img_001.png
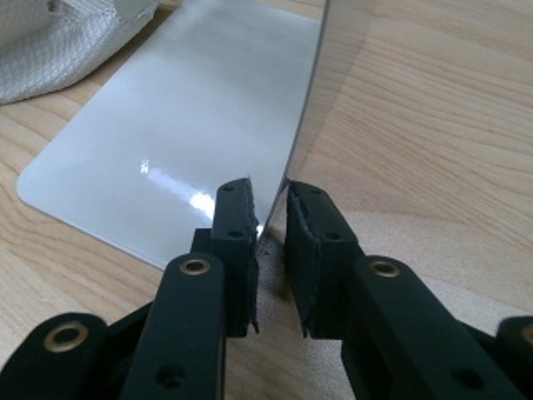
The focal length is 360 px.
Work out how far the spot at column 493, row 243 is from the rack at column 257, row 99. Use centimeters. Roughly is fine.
10
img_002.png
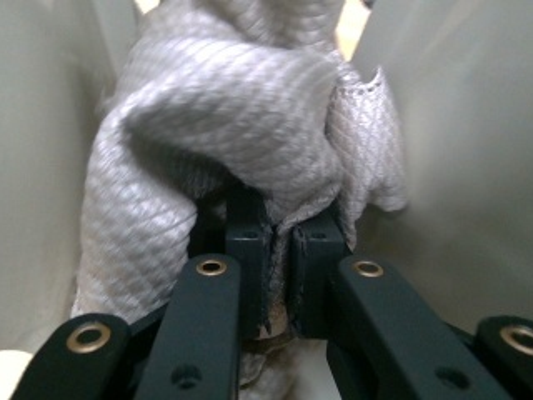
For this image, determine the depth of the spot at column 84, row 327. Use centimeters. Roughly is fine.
6
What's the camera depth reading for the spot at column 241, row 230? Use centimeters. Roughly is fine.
8
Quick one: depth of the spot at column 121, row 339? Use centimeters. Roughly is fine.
6
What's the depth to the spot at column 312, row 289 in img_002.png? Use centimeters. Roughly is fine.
8
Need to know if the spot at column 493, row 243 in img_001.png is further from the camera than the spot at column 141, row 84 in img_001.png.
no
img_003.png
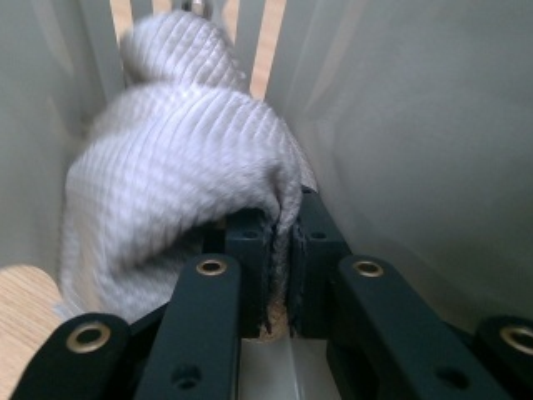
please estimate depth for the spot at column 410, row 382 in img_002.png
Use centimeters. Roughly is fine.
5
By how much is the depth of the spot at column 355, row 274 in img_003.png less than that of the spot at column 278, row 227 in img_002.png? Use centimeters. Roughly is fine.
2
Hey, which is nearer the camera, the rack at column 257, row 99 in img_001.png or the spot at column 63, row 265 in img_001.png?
spot at column 63, row 265 in img_001.png
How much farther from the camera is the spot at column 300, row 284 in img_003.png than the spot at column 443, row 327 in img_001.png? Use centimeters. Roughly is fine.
3
